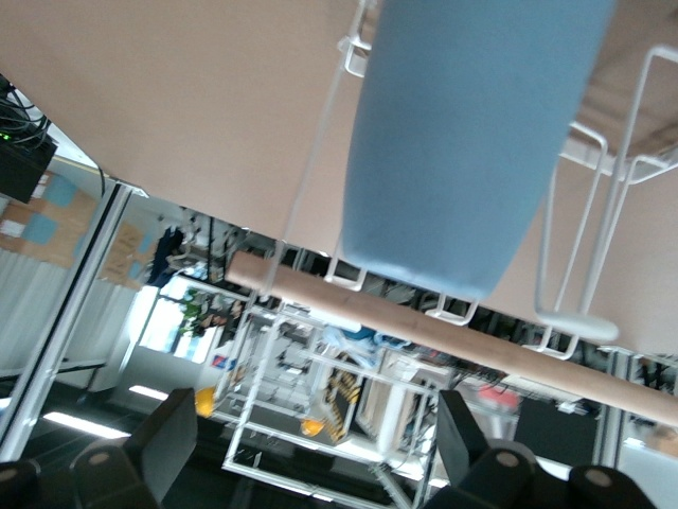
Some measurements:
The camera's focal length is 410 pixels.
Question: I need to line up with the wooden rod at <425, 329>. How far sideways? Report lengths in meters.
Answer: 0.047 m right

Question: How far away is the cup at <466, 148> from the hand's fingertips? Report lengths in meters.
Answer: 0.114 m

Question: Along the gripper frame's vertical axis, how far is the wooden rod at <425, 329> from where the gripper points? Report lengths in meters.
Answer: 0.030 m up

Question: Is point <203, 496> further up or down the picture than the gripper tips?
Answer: down

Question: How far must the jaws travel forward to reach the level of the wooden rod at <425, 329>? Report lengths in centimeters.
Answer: 1.9 cm

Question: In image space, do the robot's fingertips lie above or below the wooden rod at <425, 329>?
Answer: below

